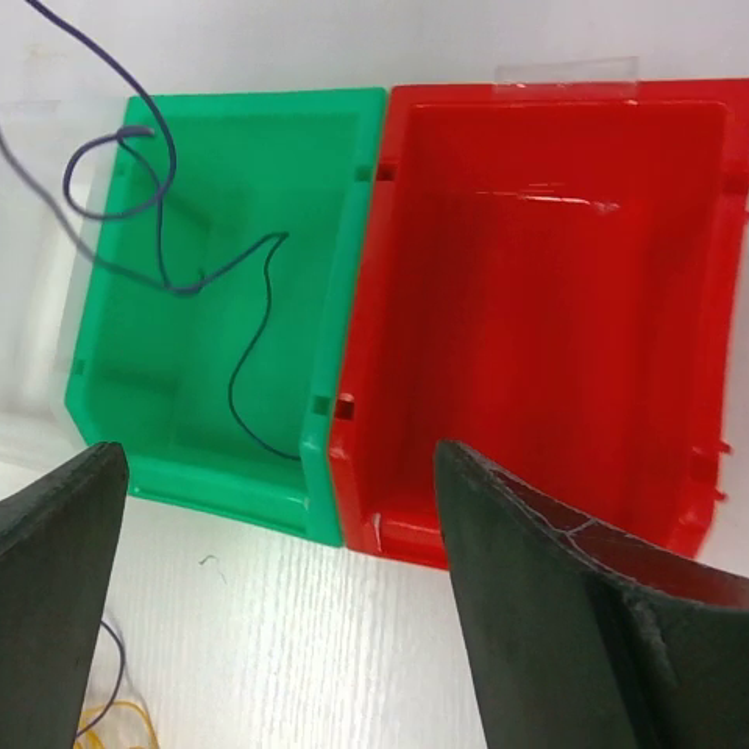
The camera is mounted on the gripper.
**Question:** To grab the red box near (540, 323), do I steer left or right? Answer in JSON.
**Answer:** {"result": "right"}

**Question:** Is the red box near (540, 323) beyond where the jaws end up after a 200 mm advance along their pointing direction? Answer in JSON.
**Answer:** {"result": false}

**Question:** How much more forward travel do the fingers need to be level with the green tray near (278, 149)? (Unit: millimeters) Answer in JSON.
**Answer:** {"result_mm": 184}

